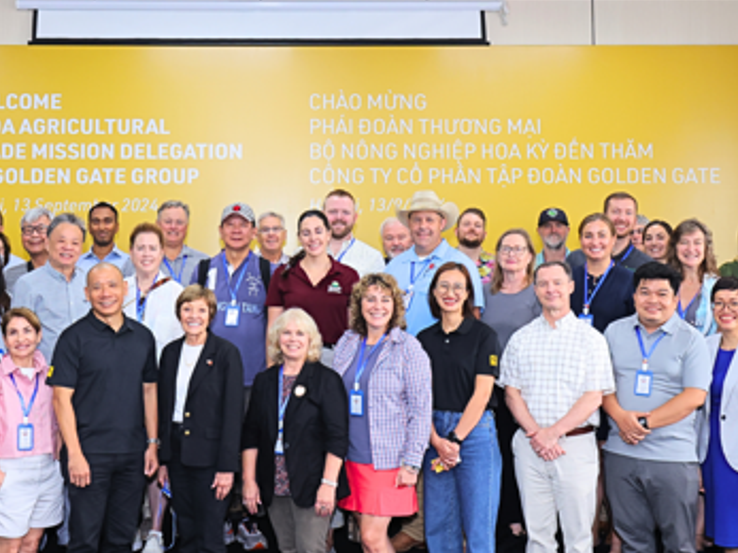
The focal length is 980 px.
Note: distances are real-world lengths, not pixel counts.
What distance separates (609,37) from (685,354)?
3.70 metres

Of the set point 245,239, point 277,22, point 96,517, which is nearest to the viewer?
point 96,517

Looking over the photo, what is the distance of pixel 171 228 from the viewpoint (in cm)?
509

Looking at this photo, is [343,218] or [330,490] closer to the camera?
[330,490]

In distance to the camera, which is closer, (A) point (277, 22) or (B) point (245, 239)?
(B) point (245, 239)

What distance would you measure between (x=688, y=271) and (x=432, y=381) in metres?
1.50

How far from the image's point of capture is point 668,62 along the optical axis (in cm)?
735

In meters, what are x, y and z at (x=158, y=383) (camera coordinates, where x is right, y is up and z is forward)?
(-0.94, -0.47, 4.29)

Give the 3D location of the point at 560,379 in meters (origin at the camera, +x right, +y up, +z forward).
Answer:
(0.80, -0.43, 4.28)

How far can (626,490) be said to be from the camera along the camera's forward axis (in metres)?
4.43

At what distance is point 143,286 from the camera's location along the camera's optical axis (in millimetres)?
4736

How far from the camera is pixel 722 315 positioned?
14.8 ft

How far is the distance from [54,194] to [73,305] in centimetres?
232

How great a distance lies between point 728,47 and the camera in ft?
24.3

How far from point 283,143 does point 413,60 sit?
3.72 ft

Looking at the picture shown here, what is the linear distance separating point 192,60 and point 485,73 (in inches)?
84.9

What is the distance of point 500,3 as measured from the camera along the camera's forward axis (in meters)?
7.19

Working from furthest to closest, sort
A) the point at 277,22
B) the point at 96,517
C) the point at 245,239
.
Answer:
1. the point at 277,22
2. the point at 245,239
3. the point at 96,517

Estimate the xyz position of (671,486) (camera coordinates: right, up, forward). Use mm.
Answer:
(1251, -869, 4298)

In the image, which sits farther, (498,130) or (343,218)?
(498,130)

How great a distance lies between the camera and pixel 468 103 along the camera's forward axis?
7192 millimetres

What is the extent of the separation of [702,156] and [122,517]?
512 cm

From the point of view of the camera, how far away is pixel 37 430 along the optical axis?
4012 mm
